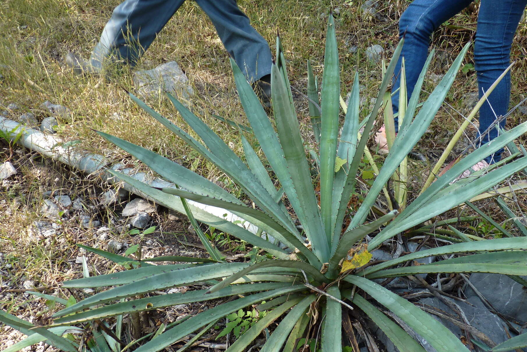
Out of the long pointed leaf at pixel column 169, row 339 and the pink shoe at pixel column 473, row 169, closest to the camera is the long pointed leaf.
In the real scene, the flat gray rock at pixel column 515, row 295 and the pink shoe at pixel column 473, row 169 are separated by fifty-nine centimetres, point to point.
